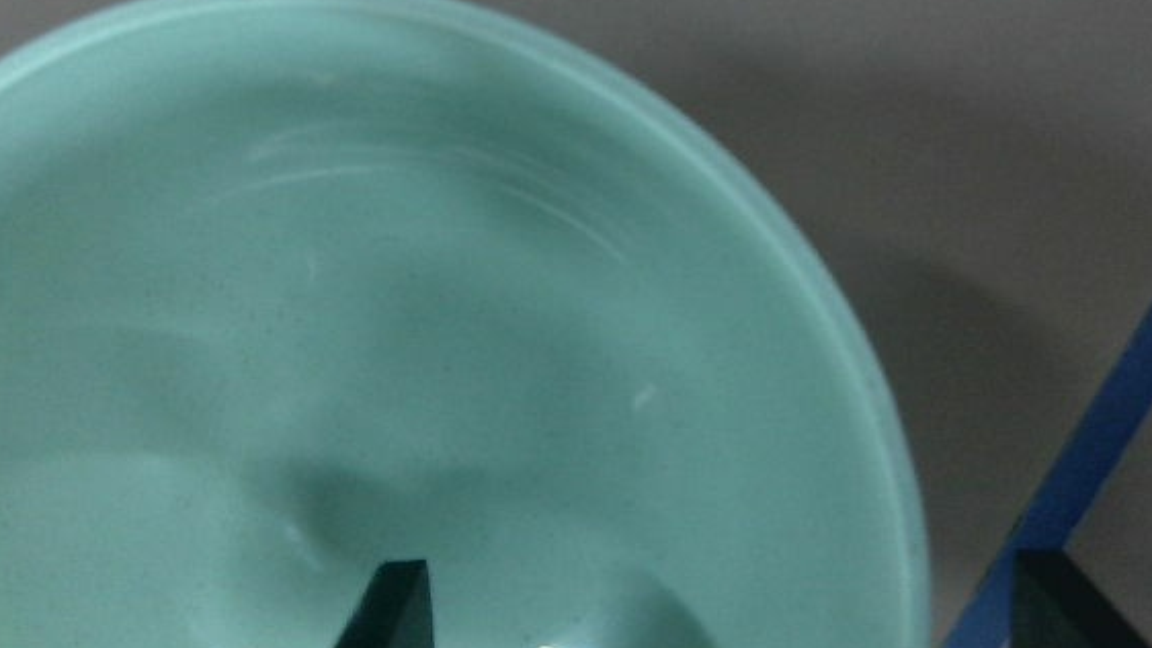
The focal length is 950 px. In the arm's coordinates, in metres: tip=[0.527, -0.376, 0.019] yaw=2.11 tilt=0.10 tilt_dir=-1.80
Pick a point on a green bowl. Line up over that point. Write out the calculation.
Green bowl: at (359, 277)
Going straight down, the gripper lands at: (714, 573)
Offset right in the image ≈ -0.062 m
Offset up in the image ≈ 0.051 m
Image right, in the arm's axes = (cos(yaw), sin(yaw)) = (cos(2.11), sin(2.11)) = (-0.513, 0.858)
Image up, in the arm's axes = (-sin(yaw), cos(yaw)) = (-0.858, -0.513)
Move = offset right × image right + offset up × image up = -0.062 × (-0.513, 0.858) + 0.051 × (-0.858, -0.513) = (-0.012, -0.079) m
Goal = tip + move = (0.527, -0.376) + (-0.012, -0.079) = (0.515, -0.455) m
Length of the move = √((-0.012)² + (-0.079)²) = 0.080 m
Lined up before moving (within 0.02 m)? 0.080 ≥ 0.02, so no
